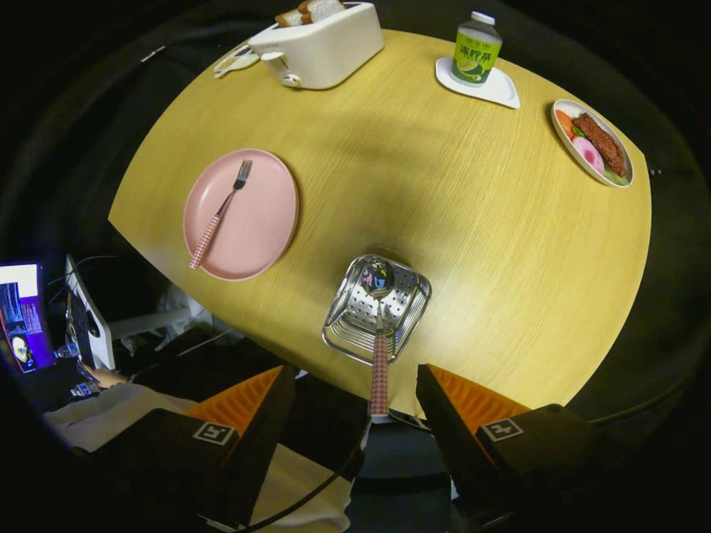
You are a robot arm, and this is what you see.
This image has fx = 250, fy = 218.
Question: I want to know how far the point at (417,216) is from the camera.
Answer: 29.5 cm.

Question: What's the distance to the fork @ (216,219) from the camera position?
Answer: 32.4 cm.

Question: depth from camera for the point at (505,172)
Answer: 27.7 cm.

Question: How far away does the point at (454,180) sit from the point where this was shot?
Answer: 28.8 cm.

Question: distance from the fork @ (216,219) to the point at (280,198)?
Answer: 10.5 cm.

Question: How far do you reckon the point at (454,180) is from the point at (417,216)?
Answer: 7.7 cm.

